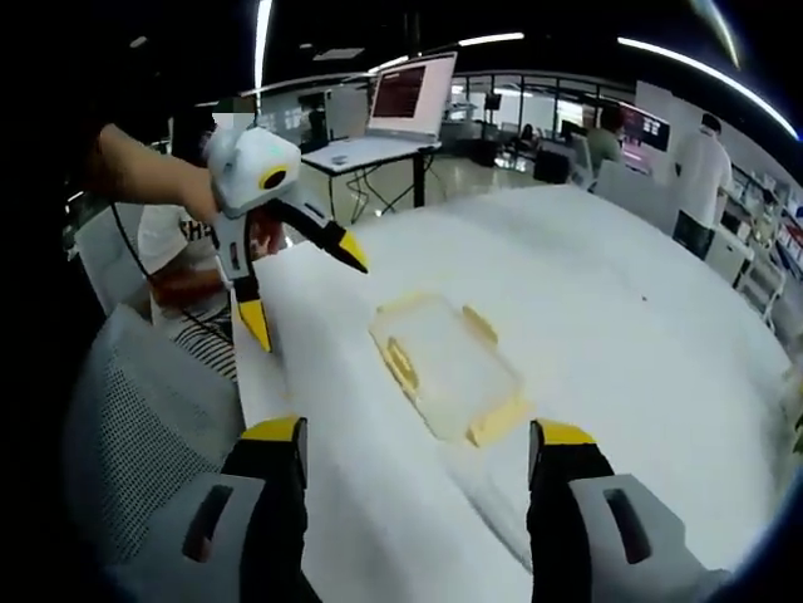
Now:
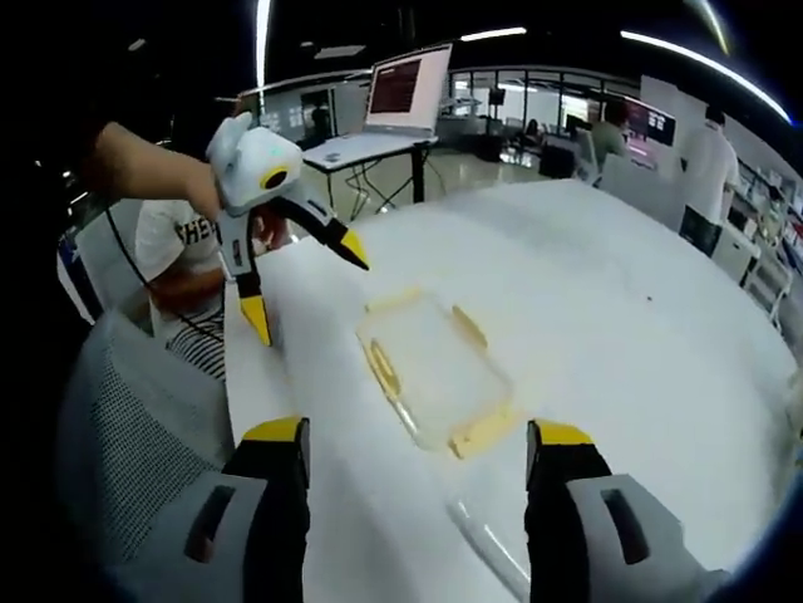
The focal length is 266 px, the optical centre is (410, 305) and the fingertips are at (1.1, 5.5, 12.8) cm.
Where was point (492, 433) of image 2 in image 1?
[504, 422]
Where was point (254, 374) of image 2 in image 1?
[253, 378]
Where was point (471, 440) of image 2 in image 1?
[485, 430]
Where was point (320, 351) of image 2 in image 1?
[317, 358]
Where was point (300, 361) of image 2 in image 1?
[299, 367]
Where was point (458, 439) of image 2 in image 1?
[475, 428]
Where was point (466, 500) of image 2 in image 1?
[483, 485]
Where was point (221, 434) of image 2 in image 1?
[230, 432]
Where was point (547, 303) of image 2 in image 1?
[550, 304]
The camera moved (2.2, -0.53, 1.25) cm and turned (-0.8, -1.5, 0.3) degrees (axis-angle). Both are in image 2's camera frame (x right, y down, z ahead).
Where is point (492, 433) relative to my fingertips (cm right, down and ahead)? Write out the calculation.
Match in image 1: (504, 422)
Lens distortion: too large to triangulate
Depth by eye ≈ 20.2 cm
Right of the camera ≈ 7.0 cm
Down from the camera ≈ 11.0 cm
Offset = (right, down, depth) - fingertips = (7.0, 11.0, 20.2) - (1.1, 5.5, 12.8) = (5.9, 5.5, 7.4) cm
Would closing now pinch that exact spot? no
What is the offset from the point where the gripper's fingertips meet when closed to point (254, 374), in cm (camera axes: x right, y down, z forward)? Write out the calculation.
Match in image 1: (253, 378)
Lens distortion: too large to triangulate
Depth by eye ≈ 25.7 cm
Right of the camera ≈ -17.8 cm
Down from the camera ≈ 7.9 cm
Offset = (right, down, depth) - fingertips = (-17.8, 7.9, 25.7) - (1.1, 5.5, 12.8) = (-18.9, 2.4, 12.9) cm
Would closing now pinch that exact spot? no
